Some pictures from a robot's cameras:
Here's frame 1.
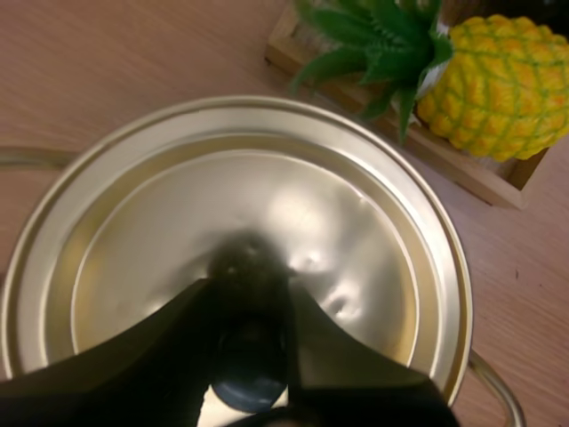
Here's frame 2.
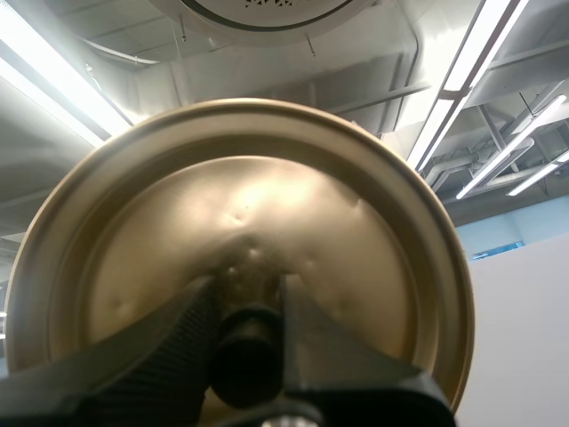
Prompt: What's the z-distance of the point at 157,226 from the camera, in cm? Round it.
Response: In camera coordinates, the point at 157,226 has a depth of 13 centimetres.

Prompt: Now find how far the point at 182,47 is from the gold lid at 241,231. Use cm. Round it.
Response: The estimated distance from the point at 182,47 to the gold lid at 241,231 is 217 centimetres.

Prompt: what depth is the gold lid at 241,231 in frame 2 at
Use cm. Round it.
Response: The gold lid at 241,231 in frame 2 is at a depth of 13 centimetres.

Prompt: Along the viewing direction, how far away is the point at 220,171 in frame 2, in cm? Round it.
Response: The point at 220,171 in frame 2 has a depth from the camera of 14 centimetres.

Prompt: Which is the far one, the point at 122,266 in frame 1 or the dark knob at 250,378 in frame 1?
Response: Measured from the camera, the farther of the point at 122,266 in frame 1 and the dark knob at 250,378 in frame 1 is the point at 122,266 in frame 1.

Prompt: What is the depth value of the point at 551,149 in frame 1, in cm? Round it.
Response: Along the camera's viewing axis, the point at 551,149 in frame 1 is 18 centimetres out.

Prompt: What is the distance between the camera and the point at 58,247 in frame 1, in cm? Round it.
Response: The z-distance from the camera to the point at 58,247 in frame 1 is 12 centimetres.

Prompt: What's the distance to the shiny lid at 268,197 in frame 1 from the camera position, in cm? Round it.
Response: The shiny lid at 268,197 in frame 1 appears at a camera distance of 13 centimetres.

